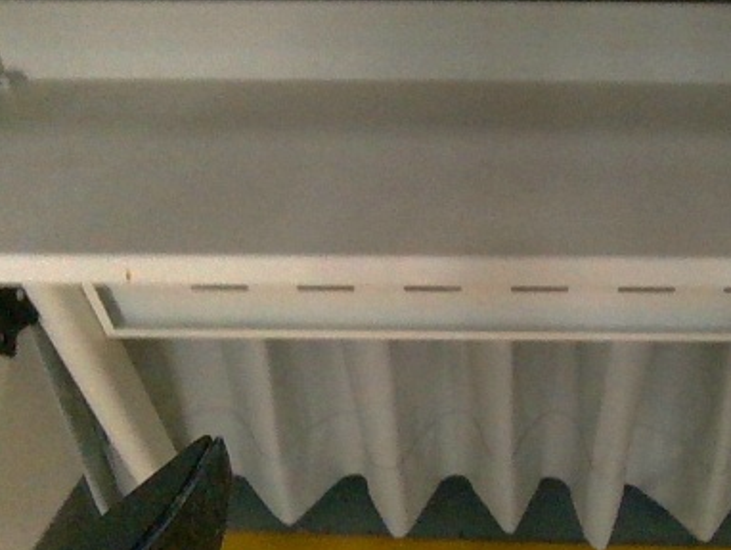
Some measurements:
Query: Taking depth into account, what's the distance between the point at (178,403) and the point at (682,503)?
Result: In the real scene, the point at (178,403) and the point at (682,503) are separated by 537 millimeters, point to point.
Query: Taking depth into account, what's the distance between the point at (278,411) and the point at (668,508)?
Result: In the real scene, the point at (278,411) and the point at (668,508) are separated by 429 millimeters, point to point.
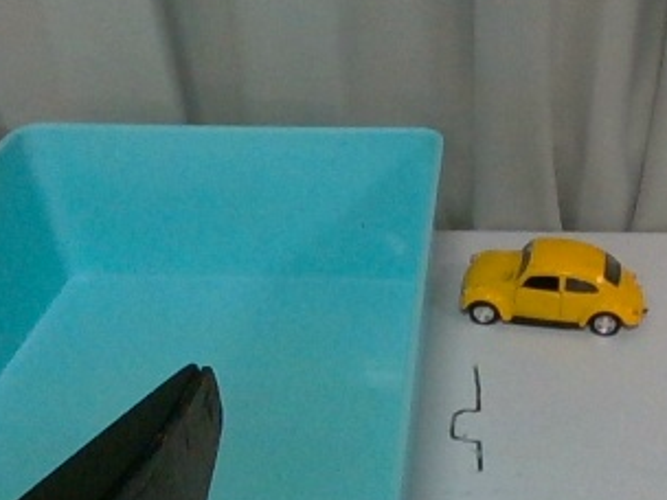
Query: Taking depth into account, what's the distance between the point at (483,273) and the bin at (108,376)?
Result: In the real scene, the point at (483,273) and the bin at (108,376) are separated by 212 millimeters, point to point.
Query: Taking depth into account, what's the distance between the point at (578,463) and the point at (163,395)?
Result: In the real scene, the point at (578,463) and the point at (163,395) are separated by 363 millimeters, point to point.
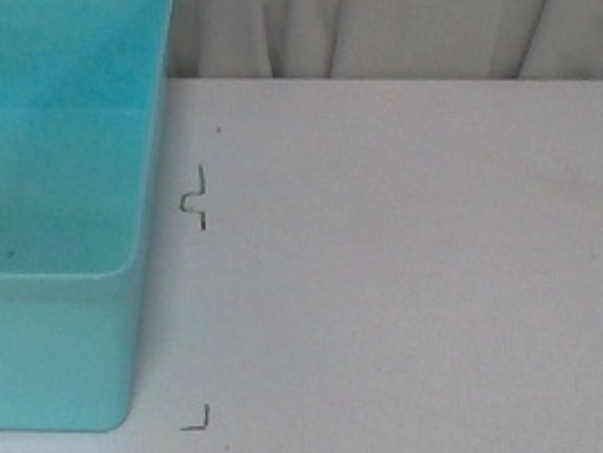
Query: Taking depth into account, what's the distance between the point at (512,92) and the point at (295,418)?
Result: In the real scene, the point at (512,92) and the point at (295,418) are separated by 388 millimeters, point to point.
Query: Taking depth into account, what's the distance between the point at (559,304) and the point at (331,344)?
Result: In the real scene, the point at (559,304) and the point at (331,344) are separated by 136 millimeters, point to point.
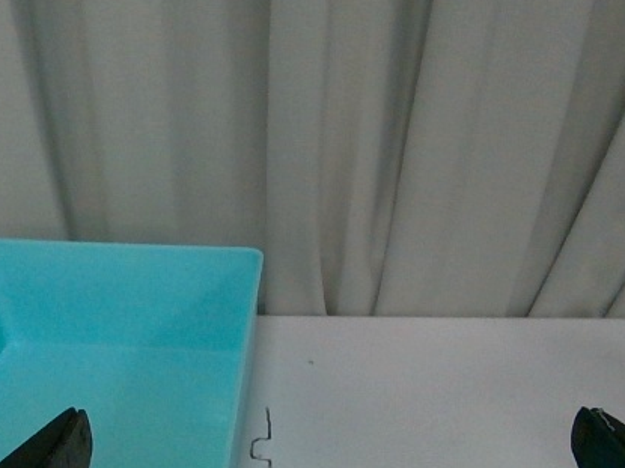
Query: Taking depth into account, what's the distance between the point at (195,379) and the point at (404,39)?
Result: In the real scene, the point at (195,379) and the point at (404,39) are separated by 317 millimeters, point to point.
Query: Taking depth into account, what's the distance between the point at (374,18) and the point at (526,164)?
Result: In the real scene, the point at (374,18) and the point at (526,164) are separated by 175 millimeters, point to point.
